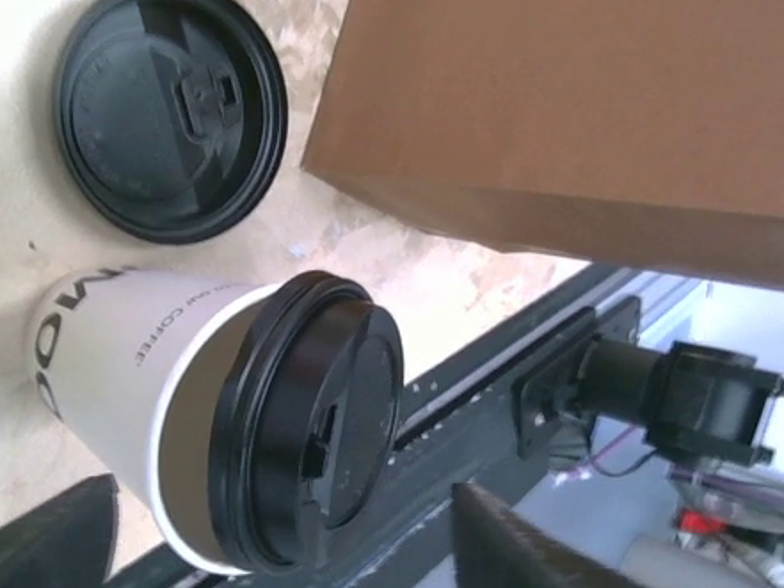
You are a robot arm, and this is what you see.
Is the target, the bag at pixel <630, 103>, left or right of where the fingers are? Confirmed: right.
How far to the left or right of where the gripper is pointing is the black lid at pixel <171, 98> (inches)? For the black lid at pixel <171, 98>: 1.8 inches left.
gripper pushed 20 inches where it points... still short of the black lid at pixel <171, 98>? No
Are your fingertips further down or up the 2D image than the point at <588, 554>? The fingertips are further up in the 2D image.
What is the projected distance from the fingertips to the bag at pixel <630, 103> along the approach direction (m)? Something like 0.133 metres.
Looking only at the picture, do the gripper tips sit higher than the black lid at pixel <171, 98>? No.
